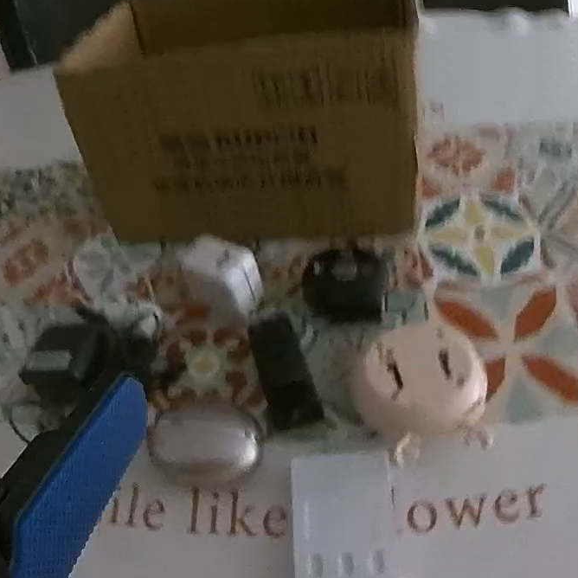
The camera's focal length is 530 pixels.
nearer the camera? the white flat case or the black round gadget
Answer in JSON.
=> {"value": "white flat case"}
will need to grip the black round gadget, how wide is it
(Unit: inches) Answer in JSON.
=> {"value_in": 2.1}
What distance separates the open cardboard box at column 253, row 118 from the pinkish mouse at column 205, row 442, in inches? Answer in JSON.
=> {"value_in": 7.5}
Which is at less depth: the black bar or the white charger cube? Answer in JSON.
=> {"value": "black bar"}
